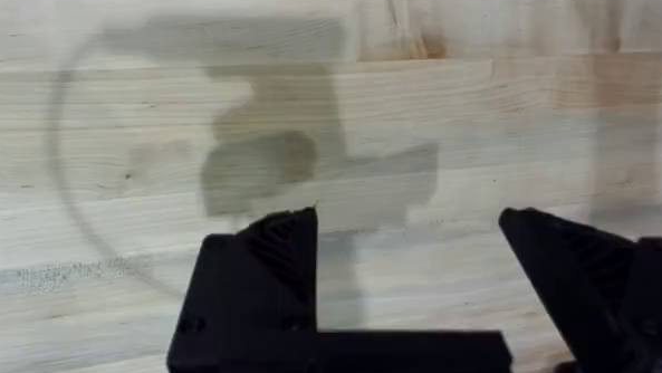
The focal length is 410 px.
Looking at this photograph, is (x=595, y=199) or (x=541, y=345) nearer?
(x=595, y=199)

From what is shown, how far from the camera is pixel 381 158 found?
1.107 ft

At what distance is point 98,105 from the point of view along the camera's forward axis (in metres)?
0.278

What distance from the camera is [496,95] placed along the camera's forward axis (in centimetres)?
34.7

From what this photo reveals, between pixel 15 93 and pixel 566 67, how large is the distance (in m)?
0.425

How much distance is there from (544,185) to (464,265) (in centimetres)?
10.3

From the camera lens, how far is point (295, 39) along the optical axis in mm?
298

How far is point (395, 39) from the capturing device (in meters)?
0.316

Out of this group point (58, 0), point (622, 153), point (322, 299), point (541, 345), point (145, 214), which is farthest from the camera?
point (541, 345)

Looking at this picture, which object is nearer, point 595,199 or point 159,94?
point 159,94

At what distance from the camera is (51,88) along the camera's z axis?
0.269m

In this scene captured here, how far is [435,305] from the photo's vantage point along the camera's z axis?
0.387 m

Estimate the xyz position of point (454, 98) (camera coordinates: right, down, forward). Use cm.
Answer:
(10.2, -7.2, 33.9)

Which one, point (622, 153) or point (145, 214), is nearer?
point (145, 214)

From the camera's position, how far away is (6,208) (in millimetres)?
280

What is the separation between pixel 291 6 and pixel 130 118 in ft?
0.463

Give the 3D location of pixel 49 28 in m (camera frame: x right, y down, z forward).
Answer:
(-0.184, -0.103, 0.260)

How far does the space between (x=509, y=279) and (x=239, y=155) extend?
0.928 ft

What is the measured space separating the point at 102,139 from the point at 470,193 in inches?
11.84

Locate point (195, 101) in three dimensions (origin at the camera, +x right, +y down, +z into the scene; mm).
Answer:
(-98, -62, 293)

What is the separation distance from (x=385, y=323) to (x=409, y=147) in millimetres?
164

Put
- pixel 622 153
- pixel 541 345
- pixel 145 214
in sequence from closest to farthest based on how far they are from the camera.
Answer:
pixel 145 214, pixel 622 153, pixel 541 345

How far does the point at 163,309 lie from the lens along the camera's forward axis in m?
0.326
